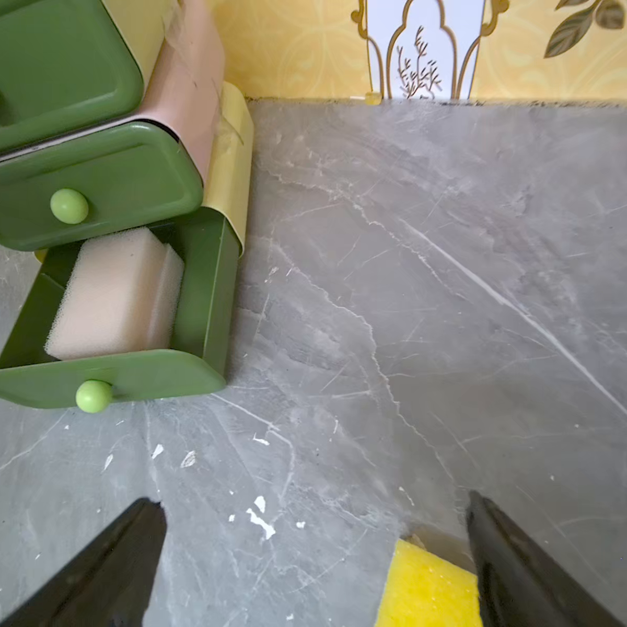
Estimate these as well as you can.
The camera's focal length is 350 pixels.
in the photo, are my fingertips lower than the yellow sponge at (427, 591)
no

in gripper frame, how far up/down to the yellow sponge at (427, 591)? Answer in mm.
110 millimeters down

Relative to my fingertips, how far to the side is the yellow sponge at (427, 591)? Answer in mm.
62 millimeters right

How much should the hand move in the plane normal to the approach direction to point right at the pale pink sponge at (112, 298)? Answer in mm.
160 millimeters left, 30 millimeters down

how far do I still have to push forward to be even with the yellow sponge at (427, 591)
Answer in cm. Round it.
4 centimeters

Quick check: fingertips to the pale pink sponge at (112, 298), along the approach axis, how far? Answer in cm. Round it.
20 centimeters

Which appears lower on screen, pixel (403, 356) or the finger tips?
the finger tips

